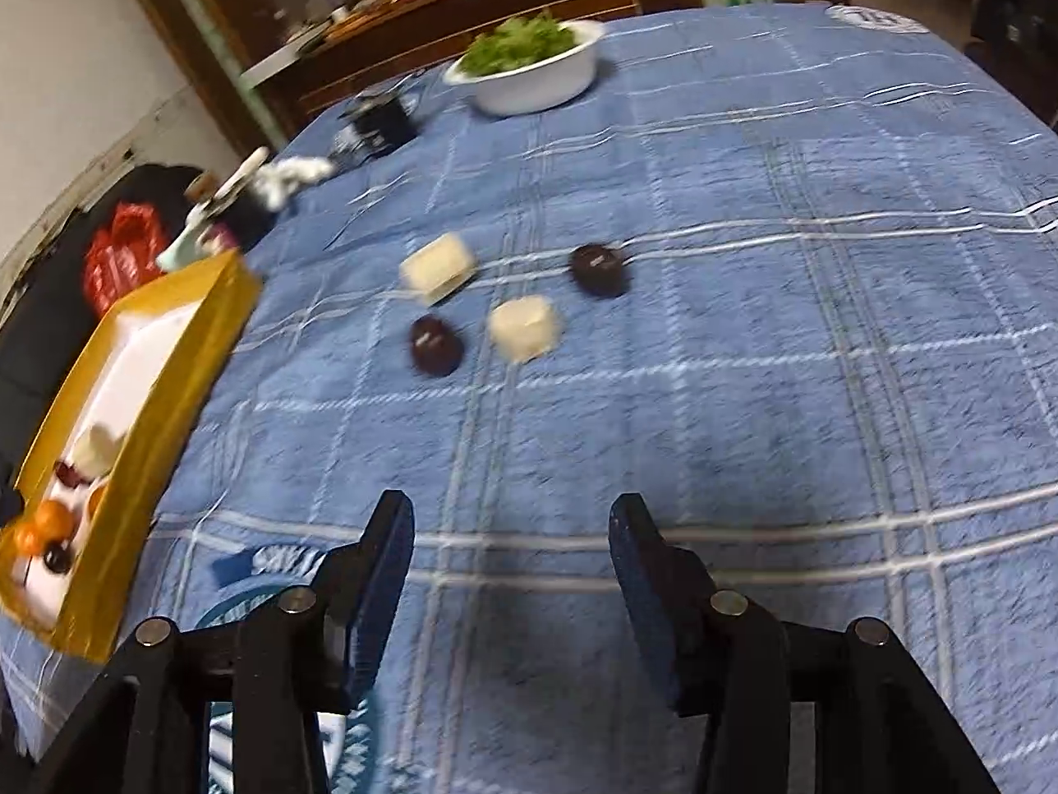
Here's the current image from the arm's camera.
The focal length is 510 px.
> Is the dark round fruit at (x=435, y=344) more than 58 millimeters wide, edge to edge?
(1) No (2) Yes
1
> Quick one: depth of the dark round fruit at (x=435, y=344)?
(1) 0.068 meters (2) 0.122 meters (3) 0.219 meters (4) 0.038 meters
3
